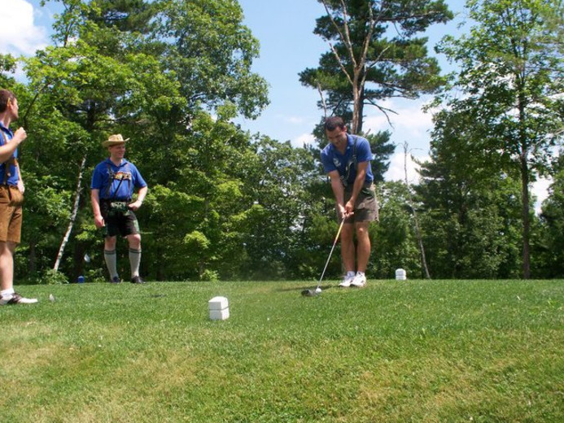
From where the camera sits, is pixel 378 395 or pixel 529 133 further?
pixel 529 133

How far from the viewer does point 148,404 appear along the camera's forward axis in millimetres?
3344

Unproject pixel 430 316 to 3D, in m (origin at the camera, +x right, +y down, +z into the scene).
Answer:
(1.29, 0.91, 4.42)

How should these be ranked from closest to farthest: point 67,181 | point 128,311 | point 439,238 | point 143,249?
point 128,311, point 67,181, point 143,249, point 439,238

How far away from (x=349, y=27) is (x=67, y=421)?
32067 mm

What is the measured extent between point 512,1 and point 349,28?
9.41m

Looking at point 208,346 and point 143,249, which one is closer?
point 208,346

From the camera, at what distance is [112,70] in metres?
22.8

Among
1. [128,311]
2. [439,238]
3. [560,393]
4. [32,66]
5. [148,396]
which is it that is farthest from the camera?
[439,238]

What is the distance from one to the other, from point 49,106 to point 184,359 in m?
20.6

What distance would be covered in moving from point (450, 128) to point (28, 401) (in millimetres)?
28255

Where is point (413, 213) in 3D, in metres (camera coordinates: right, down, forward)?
(12.55, 0.20, 48.79)

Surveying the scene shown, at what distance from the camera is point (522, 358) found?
3209 mm

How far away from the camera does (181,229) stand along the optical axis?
102 ft

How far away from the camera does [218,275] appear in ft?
117

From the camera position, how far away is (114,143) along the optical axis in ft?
27.3

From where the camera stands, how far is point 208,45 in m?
31.5

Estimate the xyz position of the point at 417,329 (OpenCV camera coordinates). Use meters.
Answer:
(1.03, 0.90, 3.87)

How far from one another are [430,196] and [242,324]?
48536 millimetres

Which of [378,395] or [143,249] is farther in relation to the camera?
[143,249]

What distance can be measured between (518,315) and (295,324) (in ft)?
6.03

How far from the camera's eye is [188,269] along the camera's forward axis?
32.6 m

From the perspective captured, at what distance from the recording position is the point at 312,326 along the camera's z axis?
14.0 feet
